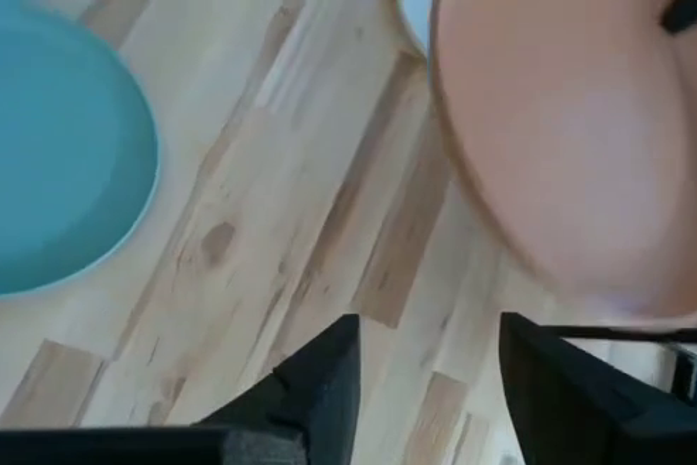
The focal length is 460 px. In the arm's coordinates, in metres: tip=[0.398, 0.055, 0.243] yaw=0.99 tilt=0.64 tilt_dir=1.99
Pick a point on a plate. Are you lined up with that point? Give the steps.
Plate: pixel (44, 140)
Going straight down, the gripper lands at: (279, 332)
Gap right in the picture ~ -0.157 m
Gap up in the picture ~ 0.122 m
Picture right, in the arm's axes = (cos(yaw), sin(yaw)) = (cos(0.99), sin(0.99)) = (0.549, 0.836)
Picture up, in the arm's axes = (-sin(yaw), cos(yaw)) = (-0.836, 0.549)
Move = gap right * picture right + gap up * picture up = -0.157 * (0.549, 0.836) + 0.122 * (-0.836, 0.549) = (-0.188, -0.064) m
Goal = tip + move = (0.398, 0.055) + (-0.188, -0.064) = (0.210, -0.009) m
Length of the move = sqrt((-0.188)**2 + (-0.064)**2) = 0.199 m
Lined up (within 0.02 m)? 0.199 >= 0.02, so no
